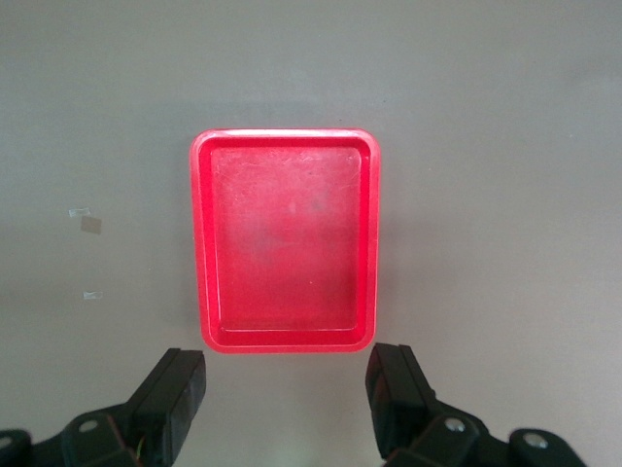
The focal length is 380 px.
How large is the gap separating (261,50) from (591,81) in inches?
18.44

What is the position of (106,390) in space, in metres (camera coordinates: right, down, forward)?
(-0.344, 0.258, 0.619)

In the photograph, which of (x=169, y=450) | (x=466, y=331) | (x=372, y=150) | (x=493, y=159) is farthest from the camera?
(x=466, y=331)

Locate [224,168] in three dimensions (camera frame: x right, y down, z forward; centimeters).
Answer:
(-12.9, -9.7, 54.9)

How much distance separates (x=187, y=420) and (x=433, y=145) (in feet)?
1.570

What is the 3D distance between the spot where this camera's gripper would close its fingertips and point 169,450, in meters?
0.088

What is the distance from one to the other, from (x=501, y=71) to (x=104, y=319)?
2.310 ft

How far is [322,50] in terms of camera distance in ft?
1.703

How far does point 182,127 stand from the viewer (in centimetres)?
53.8

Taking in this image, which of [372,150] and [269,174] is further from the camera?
[269,174]

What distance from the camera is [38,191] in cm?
55.4

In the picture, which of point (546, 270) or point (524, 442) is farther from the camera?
point (546, 270)

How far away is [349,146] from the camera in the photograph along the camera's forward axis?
1.761ft

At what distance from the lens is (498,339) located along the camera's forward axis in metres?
0.608

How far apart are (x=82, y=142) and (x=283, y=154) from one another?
293mm

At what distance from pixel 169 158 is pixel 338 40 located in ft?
0.958

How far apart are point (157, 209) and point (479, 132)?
0.487 metres

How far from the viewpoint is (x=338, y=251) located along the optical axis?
1.882ft

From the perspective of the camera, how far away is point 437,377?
24.42 inches

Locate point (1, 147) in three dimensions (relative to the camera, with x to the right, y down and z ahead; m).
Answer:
(-0.453, -0.127, 0.541)

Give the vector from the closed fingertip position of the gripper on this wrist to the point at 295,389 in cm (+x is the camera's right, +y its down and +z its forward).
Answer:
(-1.8, 19.6, 45.7)

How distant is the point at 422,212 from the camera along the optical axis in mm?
565

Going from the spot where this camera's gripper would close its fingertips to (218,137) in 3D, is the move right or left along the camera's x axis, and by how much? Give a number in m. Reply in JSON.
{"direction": "left", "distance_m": 0.119}

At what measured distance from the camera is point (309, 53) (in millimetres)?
520

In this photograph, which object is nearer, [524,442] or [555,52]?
[524,442]

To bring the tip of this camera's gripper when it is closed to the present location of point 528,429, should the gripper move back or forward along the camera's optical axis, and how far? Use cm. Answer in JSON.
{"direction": "back", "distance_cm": 5.8}

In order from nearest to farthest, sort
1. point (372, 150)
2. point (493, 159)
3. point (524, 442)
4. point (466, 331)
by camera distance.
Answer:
point (524, 442) → point (372, 150) → point (493, 159) → point (466, 331)
